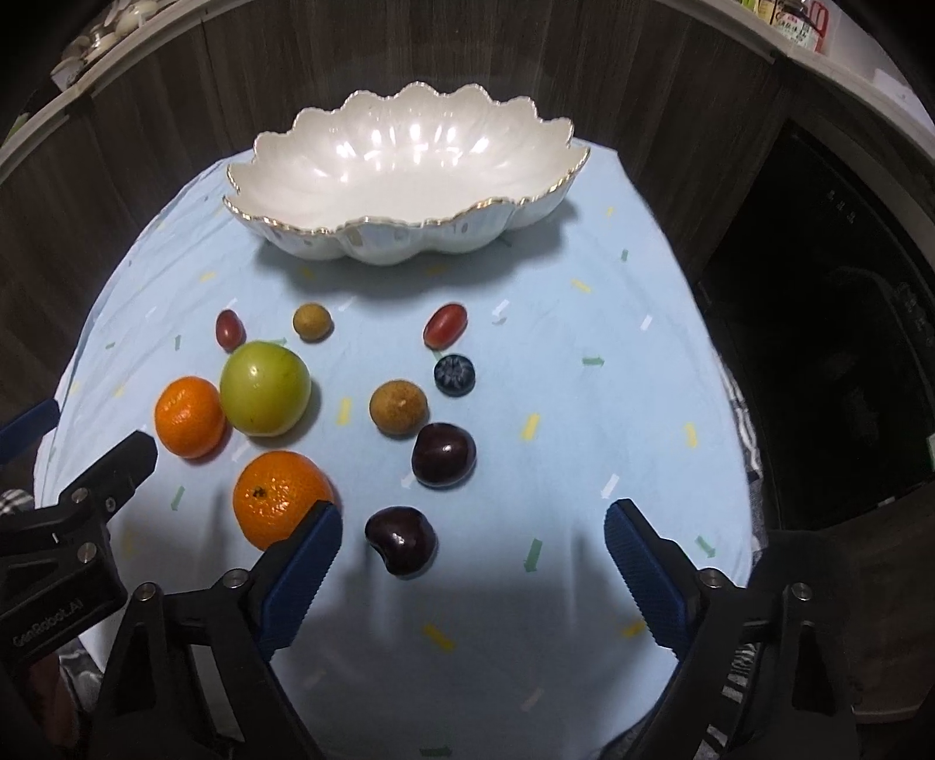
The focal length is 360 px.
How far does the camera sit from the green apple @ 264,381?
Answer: Approximately 14.5 cm.
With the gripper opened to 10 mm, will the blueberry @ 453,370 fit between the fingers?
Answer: No.
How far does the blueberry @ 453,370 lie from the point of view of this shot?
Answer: It's roughly 18.4 cm from the lens.
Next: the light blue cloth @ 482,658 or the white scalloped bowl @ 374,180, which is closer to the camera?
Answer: the light blue cloth
